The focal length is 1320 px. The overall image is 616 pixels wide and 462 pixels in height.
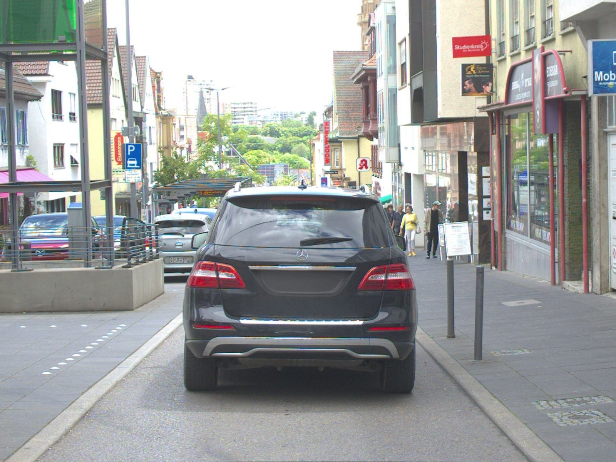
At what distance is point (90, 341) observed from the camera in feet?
50.5

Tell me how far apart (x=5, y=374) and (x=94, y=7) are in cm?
971

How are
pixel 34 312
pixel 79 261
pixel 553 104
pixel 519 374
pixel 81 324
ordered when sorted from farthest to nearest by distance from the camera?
pixel 79 261 → pixel 553 104 → pixel 34 312 → pixel 81 324 → pixel 519 374

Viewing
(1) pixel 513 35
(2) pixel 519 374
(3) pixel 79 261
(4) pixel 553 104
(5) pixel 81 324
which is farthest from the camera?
(1) pixel 513 35

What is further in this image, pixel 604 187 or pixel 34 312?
pixel 604 187

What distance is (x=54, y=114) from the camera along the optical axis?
209 ft

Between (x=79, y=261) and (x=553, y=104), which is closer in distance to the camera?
(x=553, y=104)

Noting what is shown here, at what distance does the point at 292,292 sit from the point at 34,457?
2.77 metres

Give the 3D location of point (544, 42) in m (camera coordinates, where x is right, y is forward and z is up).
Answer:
(4.49, 25.00, 3.56)

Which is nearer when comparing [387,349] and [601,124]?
[387,349]

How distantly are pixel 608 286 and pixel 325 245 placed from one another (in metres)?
10.7

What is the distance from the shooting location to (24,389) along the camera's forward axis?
36.8 feet

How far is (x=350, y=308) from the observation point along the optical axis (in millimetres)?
10077

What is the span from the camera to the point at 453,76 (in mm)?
32672

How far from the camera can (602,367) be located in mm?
11949

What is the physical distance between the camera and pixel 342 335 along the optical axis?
32.9ft

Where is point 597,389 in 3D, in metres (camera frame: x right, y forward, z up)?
(2.37, 10.80, -1.29)

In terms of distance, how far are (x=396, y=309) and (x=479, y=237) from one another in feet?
80.1

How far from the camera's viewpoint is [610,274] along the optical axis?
19.6 meters

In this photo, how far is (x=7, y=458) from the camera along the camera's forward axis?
8059mm

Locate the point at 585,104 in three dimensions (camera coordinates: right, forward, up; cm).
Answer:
(457, 2174, 208)

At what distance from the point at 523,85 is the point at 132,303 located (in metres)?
9.45

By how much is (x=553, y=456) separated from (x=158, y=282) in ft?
46.3
